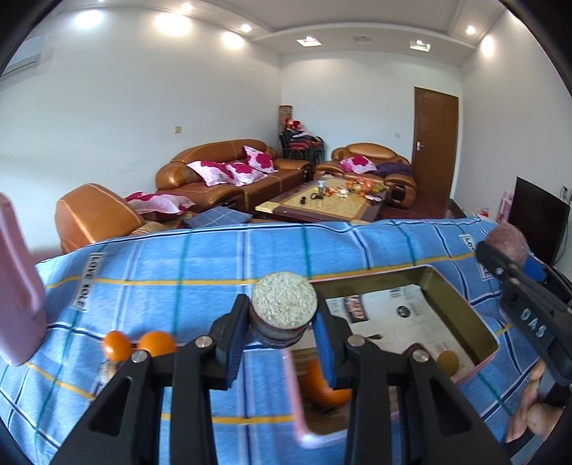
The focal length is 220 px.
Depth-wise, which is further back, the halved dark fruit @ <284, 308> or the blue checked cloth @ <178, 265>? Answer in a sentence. The blue checked cloth, it's more distant.
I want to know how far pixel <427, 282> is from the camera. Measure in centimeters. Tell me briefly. Close to 24 cm.
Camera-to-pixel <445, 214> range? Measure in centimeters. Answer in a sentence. The camera is 269 cm from pixel <445, 214>.
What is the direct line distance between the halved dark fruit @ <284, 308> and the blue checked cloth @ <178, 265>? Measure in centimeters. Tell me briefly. About 20 cm apart.
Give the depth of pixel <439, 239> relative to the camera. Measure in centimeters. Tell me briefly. Looks like 28 cm.
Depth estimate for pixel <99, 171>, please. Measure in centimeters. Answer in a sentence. I'd estimate 147 cm.
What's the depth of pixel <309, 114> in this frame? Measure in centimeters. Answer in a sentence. That's 371 cm.
